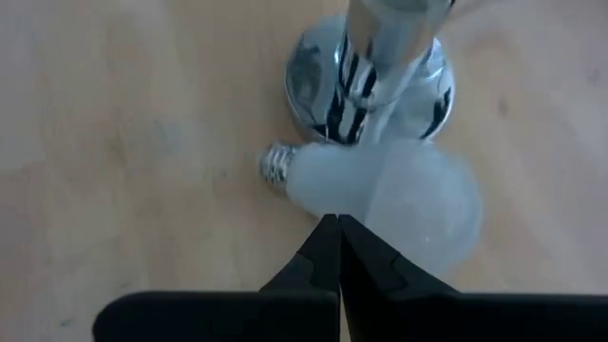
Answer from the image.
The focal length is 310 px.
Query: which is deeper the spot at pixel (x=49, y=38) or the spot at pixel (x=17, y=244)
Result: the spot at pixel (x=49, y=38)
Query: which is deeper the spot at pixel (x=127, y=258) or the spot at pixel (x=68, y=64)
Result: the spot at pixel (x=68, y=64)
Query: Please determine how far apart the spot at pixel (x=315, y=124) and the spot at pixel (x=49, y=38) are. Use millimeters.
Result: 185 mm
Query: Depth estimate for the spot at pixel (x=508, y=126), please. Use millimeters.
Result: 187 mm
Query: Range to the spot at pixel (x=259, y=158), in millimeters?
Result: 175 mm
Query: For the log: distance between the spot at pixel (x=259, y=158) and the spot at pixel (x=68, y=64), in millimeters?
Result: 138 mm
